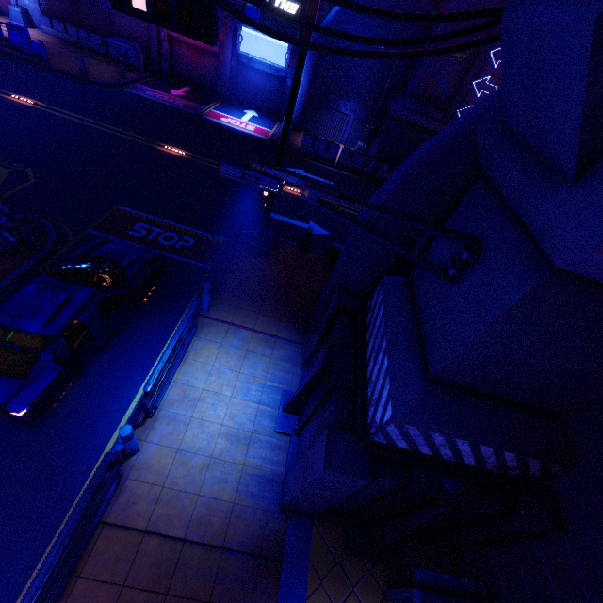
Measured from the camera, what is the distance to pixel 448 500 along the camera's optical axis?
4547 mm

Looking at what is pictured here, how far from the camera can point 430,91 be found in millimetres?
17703

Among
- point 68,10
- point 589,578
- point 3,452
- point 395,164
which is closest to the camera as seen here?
point 589,578

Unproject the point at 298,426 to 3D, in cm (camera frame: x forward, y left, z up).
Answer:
(702, 8, -291)

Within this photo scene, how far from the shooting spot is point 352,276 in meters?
6.74

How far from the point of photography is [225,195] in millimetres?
13961

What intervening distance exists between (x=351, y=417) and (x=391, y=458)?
0.82 m

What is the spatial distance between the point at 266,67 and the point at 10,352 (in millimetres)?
24972

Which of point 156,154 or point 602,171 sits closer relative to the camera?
point 602,171

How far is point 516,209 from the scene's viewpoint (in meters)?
3.14

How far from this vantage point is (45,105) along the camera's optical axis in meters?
15.1

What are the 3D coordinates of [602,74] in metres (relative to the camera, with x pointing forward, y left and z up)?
(1.92, -1.91, 1.44)

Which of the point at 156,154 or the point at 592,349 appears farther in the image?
the point at 156,154

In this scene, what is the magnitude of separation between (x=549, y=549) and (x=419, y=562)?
2524 millimetres

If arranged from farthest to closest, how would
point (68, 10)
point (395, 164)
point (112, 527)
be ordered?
point (68, 10) > point (395, 164) > point (112, 527)

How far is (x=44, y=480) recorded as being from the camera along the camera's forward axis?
5582mm

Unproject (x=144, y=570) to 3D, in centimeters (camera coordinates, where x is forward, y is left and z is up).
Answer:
(502, 261, -448)

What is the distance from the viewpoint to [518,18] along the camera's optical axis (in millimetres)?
2588

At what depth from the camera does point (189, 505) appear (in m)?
5.76

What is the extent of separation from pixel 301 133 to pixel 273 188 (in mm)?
21777

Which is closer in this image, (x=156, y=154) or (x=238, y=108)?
(x=156, y=154)

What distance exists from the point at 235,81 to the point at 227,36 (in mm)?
2685

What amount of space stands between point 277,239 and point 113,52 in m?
21.2
